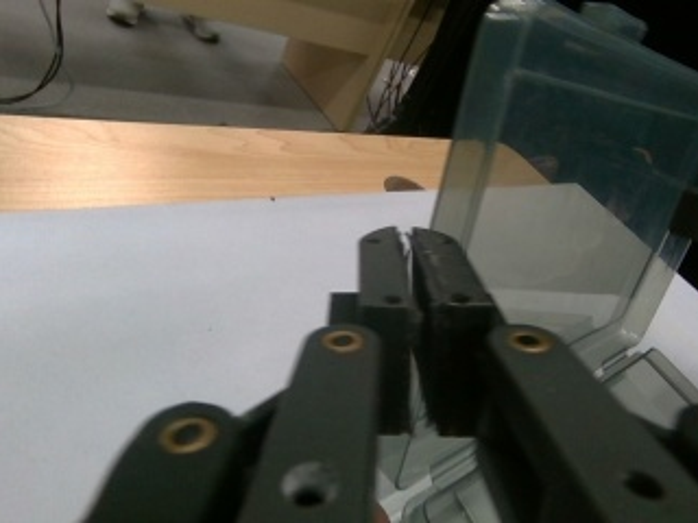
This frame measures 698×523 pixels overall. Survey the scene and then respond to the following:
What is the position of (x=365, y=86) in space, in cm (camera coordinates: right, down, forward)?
(6.2, -65.7, 177.2)

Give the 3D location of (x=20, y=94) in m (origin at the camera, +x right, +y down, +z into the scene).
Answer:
(-0.917, -0.466, 1.324)

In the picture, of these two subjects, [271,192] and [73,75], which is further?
[73,75]

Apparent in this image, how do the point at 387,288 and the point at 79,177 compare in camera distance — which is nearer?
the point at 387,288

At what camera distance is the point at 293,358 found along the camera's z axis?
0.676ft

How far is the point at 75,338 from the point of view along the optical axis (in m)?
0.17

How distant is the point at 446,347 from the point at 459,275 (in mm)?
17

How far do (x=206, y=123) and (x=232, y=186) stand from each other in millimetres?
1403

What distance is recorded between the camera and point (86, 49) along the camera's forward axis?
1.62 metres

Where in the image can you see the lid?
[568,219]

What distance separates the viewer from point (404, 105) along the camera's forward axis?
1481 mm

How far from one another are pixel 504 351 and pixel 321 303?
171mm

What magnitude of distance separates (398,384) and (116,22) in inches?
86.83

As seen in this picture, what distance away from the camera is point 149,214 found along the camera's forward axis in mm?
230

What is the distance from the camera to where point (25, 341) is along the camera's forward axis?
0.17m

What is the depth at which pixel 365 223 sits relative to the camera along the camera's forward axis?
0.30 meters

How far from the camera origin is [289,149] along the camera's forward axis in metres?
0.37

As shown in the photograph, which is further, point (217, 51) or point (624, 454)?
point (217, 51)
